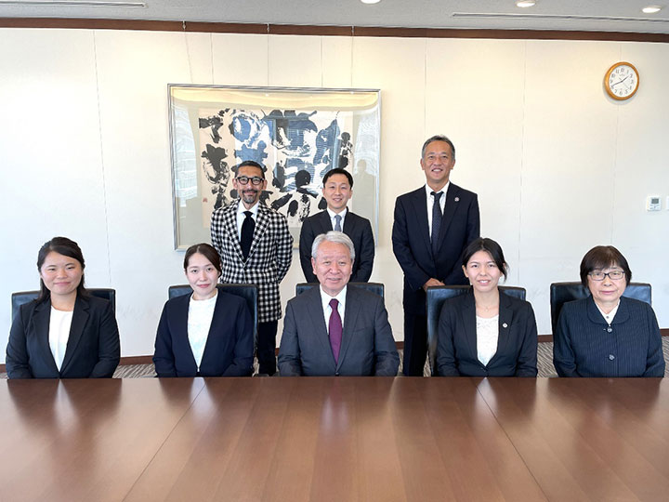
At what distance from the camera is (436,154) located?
122 inches

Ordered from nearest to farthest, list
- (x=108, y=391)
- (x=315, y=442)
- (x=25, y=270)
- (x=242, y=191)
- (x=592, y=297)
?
1. (x=315, y=442)
2. (x=108, y=391)
3. (x=592, y=297)
4. (x=242, y=191)
5. (x=25, y=270)

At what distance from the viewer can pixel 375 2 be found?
3736 mm

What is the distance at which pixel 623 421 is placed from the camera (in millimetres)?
1544

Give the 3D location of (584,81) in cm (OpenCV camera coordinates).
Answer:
(243, -165, 462)

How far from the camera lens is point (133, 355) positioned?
4.55 meters

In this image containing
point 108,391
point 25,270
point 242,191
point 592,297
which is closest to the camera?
point 108,391

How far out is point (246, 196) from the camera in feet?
10.4

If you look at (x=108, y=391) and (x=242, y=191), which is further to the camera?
(x=242, y=191)

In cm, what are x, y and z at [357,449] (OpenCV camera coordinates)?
(7, 57, 138)

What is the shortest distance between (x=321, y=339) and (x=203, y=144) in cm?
282

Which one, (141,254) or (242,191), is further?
(141,254)

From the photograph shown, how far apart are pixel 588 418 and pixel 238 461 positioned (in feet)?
3.69

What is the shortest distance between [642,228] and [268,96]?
4000 mm

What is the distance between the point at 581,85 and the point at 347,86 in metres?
2.29

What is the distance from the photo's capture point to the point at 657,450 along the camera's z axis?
54.1 inches

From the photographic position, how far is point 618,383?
6.12ft

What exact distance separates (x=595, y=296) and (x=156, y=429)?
6.45 ft

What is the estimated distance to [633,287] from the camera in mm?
2436

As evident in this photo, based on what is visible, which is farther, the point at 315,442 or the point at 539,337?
the point at 539,337

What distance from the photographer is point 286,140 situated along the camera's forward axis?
4.45 meters

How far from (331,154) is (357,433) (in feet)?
11.1

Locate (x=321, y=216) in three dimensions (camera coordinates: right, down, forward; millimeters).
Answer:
(-92, -238, 3256)
